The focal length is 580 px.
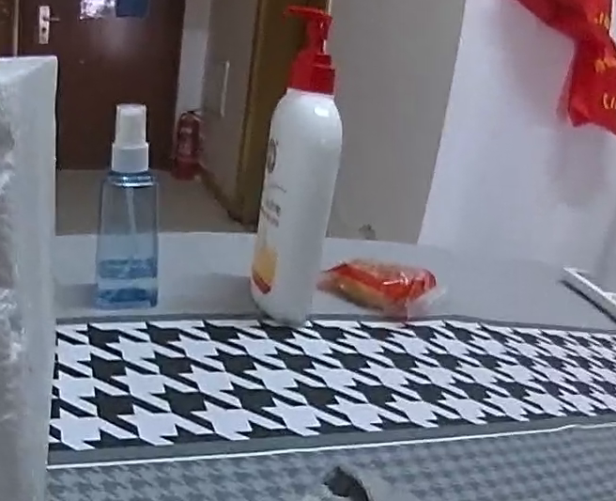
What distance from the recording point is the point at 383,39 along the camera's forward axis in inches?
66.82

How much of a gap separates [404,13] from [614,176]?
801mm

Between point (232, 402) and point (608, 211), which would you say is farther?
point (608, 211)

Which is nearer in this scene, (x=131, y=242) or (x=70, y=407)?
(x=70, y=407)

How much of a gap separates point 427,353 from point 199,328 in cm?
15.1

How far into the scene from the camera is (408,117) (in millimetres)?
1583

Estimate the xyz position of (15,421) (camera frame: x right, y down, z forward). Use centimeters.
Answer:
(-8.2, 4.5, 14.2)

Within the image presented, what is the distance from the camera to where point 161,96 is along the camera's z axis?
3.697 meters

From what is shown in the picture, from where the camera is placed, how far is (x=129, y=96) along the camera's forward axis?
142.13 inches

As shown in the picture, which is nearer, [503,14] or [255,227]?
[503,14]

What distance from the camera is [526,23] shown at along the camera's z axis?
1391mm

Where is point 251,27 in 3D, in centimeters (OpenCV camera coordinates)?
(-23.0, -115.8, 281.8)

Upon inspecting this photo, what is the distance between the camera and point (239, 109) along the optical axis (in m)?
3.001

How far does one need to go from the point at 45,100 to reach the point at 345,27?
187.9cm

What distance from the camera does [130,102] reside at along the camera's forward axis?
3.631 meters

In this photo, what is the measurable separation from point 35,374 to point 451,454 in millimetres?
206

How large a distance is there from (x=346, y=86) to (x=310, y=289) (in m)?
1.680

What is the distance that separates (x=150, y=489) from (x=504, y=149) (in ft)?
4.867

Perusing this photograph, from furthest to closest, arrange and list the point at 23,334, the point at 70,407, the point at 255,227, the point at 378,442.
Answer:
the point at 255,227, the point at 378,442, the point at 70,407, the point at 23,334

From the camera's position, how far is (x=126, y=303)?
1.174 ft

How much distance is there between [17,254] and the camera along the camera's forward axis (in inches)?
5.38

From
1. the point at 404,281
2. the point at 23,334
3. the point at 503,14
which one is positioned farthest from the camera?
the point at 503,14

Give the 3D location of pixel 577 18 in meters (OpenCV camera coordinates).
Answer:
(0.716, -0.652, 1.322)
